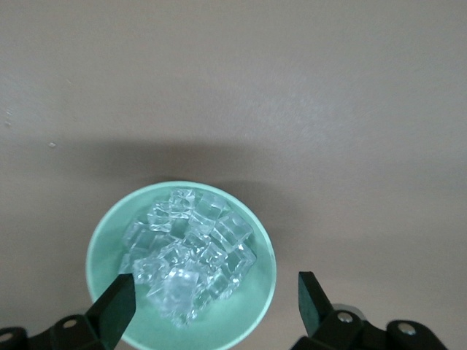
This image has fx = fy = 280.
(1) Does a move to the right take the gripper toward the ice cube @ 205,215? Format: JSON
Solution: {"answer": false}
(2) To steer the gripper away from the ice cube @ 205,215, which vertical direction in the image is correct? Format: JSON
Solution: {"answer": "down"}
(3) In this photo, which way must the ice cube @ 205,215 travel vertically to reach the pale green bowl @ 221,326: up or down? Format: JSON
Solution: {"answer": "down"}
